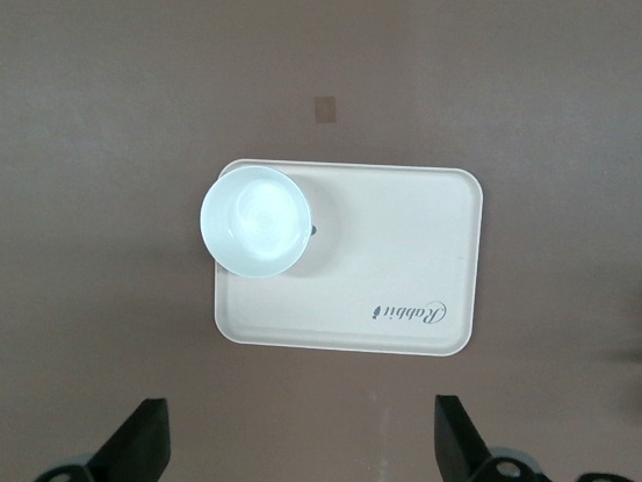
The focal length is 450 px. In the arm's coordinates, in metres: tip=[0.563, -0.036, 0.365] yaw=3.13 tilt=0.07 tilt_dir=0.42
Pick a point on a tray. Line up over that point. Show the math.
Tray: pixel (381, 281)
Going straight down, the gripper lands at: (344, 250)
Offset right in the picture ≈ 0.043 m
Offset up in the picture ≈ -0.037 m
Picture right, in the arm's axes = (cos(yaw), sin(yaw)) = (cos(3.13), sin(3.13)) = (-1.000, 0.012)
Picture up, in the arm's axes = (-sin(yaw), cos(yaw)) = (-0.012, -1.000)
Move = offset right × picture right + offset up × picture up = 0.043 × (-1.000, 0.012) + (-0.037) × (-0.012, -1.000) = (-0.043, 0.038) m
Target = tip + move = (0.563, -0.036) + (-0.043, 0.038) = (0.520, 0.002) m
Distance to move = √((-0.043)² + 0.038²) = 0.057 m
Lined up to begin with (within 0.02 m)? 0.057 ≥ 0.02, so no
